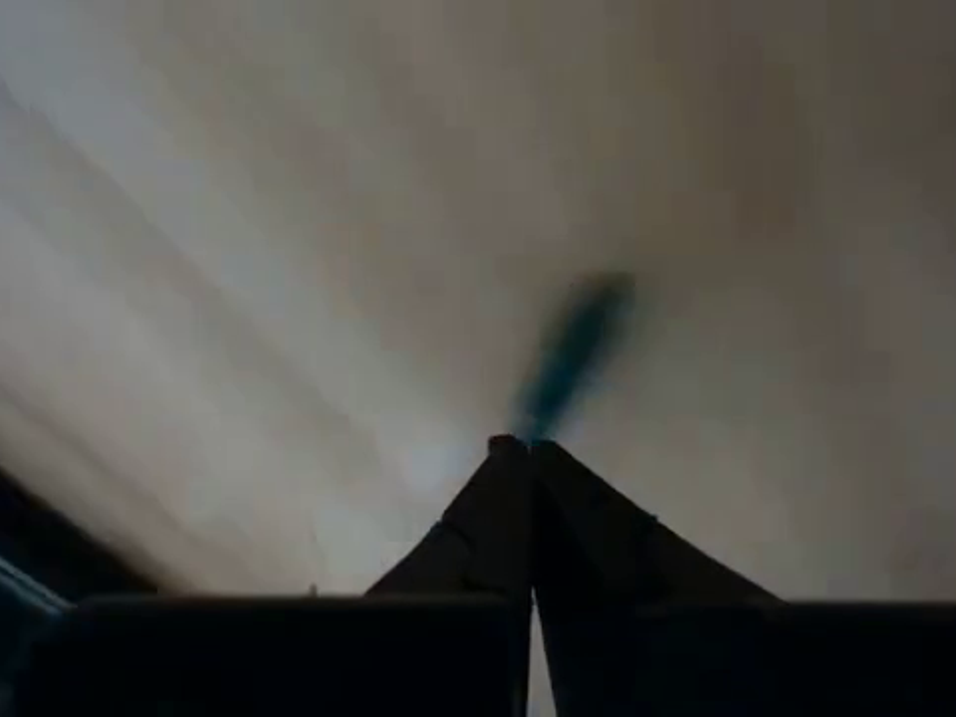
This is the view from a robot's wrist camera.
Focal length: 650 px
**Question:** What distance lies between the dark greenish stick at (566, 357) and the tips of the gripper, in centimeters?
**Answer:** Roughly 2.1 cm

